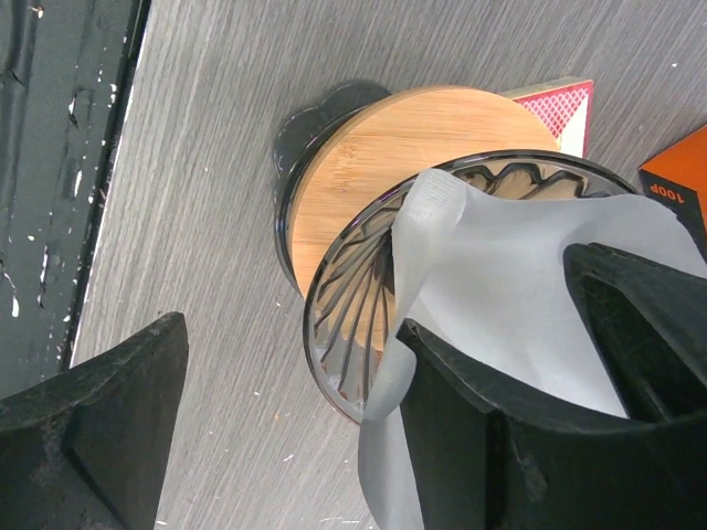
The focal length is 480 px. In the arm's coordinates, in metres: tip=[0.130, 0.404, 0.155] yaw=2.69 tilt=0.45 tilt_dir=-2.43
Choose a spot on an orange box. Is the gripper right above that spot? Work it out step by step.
Orange box: pixel (705, 177)
Going straight down, the gripper lands at: (244, 193)
Gap right in the image ≈ 0.259 m
Gap up in the image ≈ 0.010 m
Image right, in the arm's axes = (cos(yaw), sin(yaw)) = (cos(2.69), sin(2.69)) = (-0.900, 0.436)
Image up, in the arm's axes = (-sin(yaw), cos(yaw)) = (-0.436, -0.900)
Move = gap right × image right + gap up × image up = 0.259 × (-0.900, 0.436) + 0.010 × (-0.436, -0.900) = (-0.237, 0.104) m
Target = tip + move = (0.130, 0.404) + (-0.237, 0.104) = (-0.107, 0.508) m
Length of the move = √((-0.237)² + 0.104²) = 0.259 m
Lined up (within 0.02 m)? 0.259 ≥ 0.02, so no
